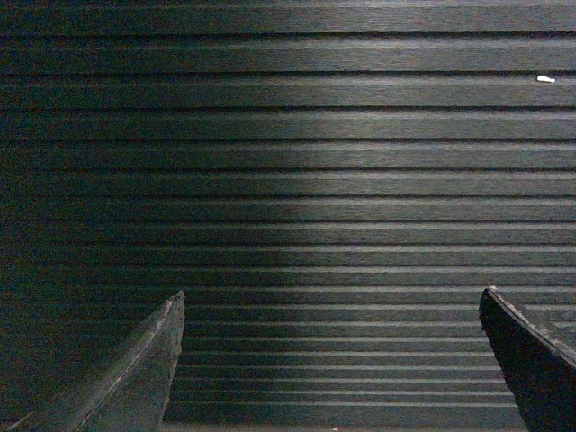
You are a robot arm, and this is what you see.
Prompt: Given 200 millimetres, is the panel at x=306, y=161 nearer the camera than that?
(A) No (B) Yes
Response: (A) No

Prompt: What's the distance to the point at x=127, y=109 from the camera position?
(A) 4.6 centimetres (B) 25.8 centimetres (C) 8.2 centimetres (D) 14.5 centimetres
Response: (B) 25.8 centimetres

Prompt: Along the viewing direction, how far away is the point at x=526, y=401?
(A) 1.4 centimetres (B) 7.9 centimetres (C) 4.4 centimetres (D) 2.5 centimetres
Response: (B) 7.9 centimetres

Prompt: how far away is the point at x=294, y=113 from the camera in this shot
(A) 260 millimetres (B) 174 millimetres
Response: (A) 260 millimetres

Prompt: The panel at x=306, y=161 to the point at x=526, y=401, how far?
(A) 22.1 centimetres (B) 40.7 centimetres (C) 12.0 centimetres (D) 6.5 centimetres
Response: (A) 22.1 centimetres

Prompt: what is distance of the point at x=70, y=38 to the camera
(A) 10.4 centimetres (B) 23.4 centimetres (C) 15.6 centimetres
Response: (B) 23.4 centimetres

